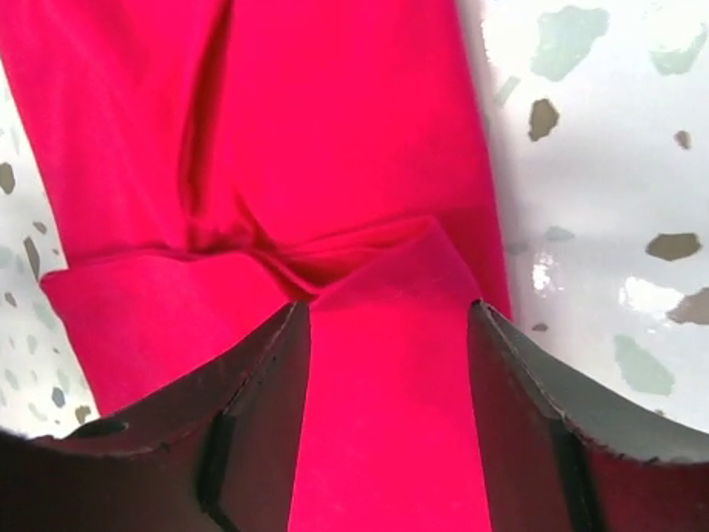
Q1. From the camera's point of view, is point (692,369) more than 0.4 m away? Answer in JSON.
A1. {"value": false}

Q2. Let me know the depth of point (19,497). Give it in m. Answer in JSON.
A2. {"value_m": 0.041}

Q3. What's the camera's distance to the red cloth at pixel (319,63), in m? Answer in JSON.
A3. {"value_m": 0.198}

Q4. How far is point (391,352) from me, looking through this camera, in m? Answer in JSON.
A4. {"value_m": 0.220}

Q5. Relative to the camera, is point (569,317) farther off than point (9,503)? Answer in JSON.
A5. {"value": true}

